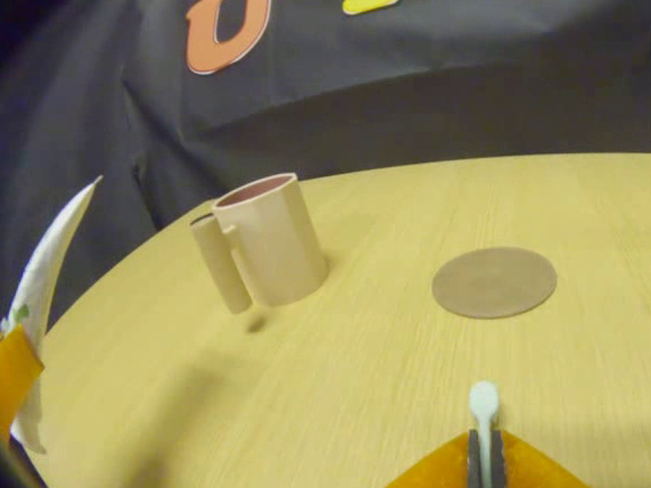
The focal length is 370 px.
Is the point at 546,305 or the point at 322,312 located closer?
the point at 546,305

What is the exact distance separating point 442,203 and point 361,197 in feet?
0.484

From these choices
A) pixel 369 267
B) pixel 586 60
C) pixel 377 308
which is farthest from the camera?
pixel 586 60

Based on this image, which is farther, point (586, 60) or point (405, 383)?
point (586, 60)

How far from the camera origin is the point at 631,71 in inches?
14.27

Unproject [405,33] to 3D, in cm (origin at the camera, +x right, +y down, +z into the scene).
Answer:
(8.9, -41.5, 53.3)

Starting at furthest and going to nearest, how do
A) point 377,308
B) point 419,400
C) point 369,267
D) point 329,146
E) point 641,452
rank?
point 329,146, point 369,267, point 377,308, point 419,400, point 641,452

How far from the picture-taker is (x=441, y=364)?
0.624ft

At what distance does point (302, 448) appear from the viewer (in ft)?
0.557

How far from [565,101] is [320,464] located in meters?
0.618

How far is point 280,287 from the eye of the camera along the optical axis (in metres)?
0.308

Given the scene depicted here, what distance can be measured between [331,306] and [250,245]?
85 millimetres

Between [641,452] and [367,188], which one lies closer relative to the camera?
[641,452]

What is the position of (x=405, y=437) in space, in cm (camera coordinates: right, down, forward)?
(3.1, 10.7, 15.4)

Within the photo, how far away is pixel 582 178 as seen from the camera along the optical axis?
38.8 cm

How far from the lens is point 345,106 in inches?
25.43

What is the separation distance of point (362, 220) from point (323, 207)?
0.116m

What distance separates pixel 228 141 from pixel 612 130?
78.8 cm

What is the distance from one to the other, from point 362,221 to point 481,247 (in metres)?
0.175

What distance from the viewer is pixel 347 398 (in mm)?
192

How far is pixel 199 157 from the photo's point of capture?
2.904 feet

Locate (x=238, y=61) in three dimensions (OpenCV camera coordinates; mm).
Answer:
(-250, -450, 722)

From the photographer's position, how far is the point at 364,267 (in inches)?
12.91
